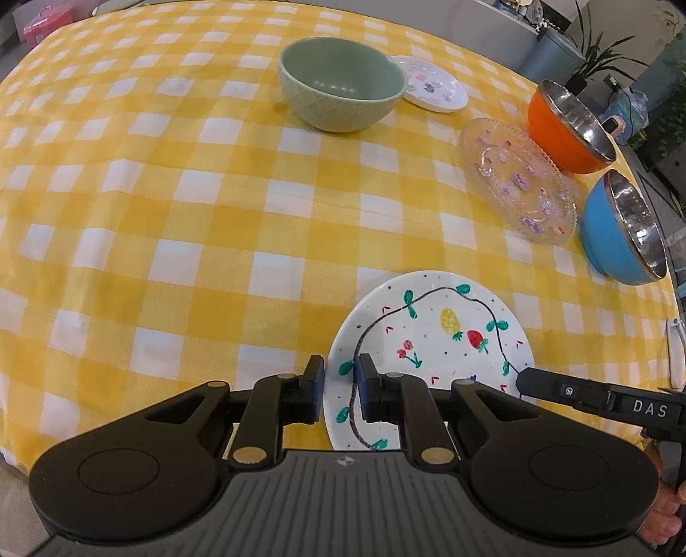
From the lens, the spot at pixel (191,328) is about 16.0 cm away.
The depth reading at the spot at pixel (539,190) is 27.2 cm.
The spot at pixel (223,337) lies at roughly 16.3 cm from the camera.
